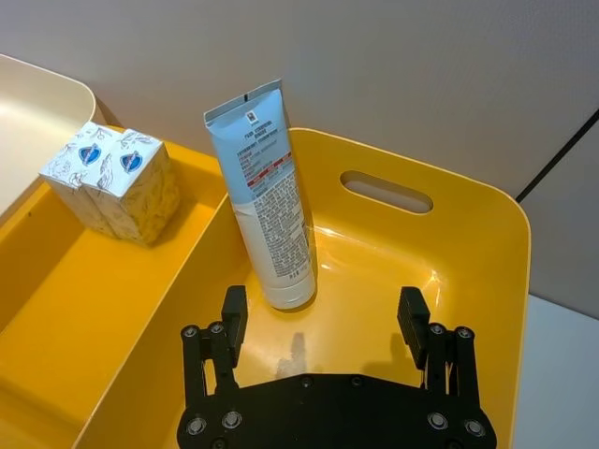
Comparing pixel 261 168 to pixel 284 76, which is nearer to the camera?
pixel 261 168

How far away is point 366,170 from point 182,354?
198 mm

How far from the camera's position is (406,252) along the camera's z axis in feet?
1.18

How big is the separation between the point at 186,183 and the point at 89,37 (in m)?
0.15

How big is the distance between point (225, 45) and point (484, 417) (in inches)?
10.24

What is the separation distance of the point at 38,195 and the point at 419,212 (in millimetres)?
326

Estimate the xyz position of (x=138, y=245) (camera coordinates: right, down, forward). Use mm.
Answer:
(-161, 21, 363)

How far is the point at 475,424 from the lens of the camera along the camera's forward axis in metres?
0.11

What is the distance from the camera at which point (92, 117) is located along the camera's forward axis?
0.35 m

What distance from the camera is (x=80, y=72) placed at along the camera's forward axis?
358 mm

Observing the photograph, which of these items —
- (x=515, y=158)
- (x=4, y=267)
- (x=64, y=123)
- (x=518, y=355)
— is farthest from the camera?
(x=64, y=123)

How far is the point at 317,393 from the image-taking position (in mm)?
116

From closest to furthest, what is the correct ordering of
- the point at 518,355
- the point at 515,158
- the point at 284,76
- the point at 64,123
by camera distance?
1. the point at 518,355
2. the point at 515,158
3. the point at 284,76
4. the point at 64,123

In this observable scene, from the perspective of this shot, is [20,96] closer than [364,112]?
No

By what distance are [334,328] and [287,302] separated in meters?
0.06

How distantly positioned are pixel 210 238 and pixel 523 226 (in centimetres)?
21.6

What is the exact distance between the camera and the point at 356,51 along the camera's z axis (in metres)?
0.22

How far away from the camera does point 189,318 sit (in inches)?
10.13

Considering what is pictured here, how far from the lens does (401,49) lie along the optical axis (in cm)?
20.7

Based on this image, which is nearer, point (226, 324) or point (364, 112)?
point (226, 324)

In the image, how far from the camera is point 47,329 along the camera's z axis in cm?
32.3

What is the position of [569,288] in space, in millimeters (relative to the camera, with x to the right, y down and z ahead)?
(236, 56, 320)

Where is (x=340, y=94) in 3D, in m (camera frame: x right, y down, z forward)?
(0.027, -0.089, 0.251)
